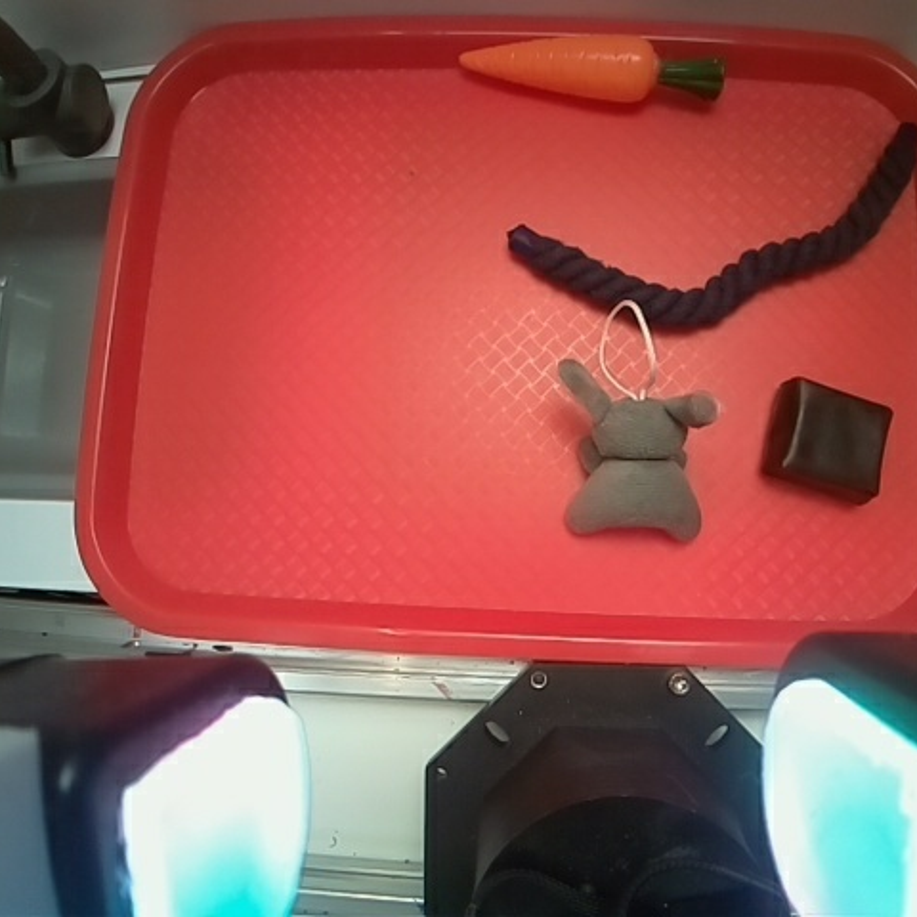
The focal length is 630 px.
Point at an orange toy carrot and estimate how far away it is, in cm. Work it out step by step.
Location: (564, 71)
Edges: (461, 55), (722, 77)
Span in the image = √((722 - 461)² + (77 - 55)²) = 262 px
True span ≈ 12.0 cm
Depth = focal length × true span / span in the image = 630 × 12.0 / 262 = 28.9 cm
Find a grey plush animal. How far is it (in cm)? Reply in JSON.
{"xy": [633, 465], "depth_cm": 24.7}
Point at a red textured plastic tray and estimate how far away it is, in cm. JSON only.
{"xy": [316, 476], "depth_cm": 27.7}
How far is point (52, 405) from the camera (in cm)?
29.3
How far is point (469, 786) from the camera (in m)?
0.251
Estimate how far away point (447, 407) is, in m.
0.278
